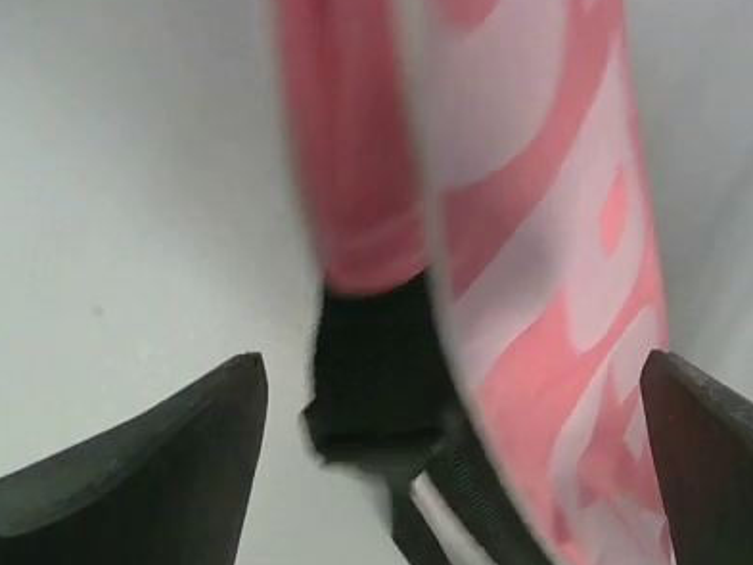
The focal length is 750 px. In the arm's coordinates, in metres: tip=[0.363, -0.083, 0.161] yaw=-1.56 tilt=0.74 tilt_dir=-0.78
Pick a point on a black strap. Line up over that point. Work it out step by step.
Black strap: pixel (412, 535)
Spot straight below the gripper: (433, 345)
Error right in the image ≈ 0.069 m (measured parallel to the ground, though from here the point appears left of the landing spot)
Error up in the image ≈ -0.191 m
Image right, in the arm's axes = (cos(yaw), sin(yaw)) = (cos(-1.56), sin(-1.56)) = (0.011, -1.000)
Image up, in the arm's axes = (-sin(yaw), cos(yaw)) = (1.000, 0.011)
Move = error right × image right + error up × image up = 0.069 × (0.011, -1.000) + (-0.191) × (1.000, 0.011) = (-0.190, -0.071) m
Target = tip + move = (0.363, -0.083) + (-0.190, -0.071) = (0.173, -0.154) m
Distance to move = √((-0.190)² + (-0.071)²) = 0.203 m
Lined up already (within 0.02 m)? 0.203 ≥ 0.02, so no
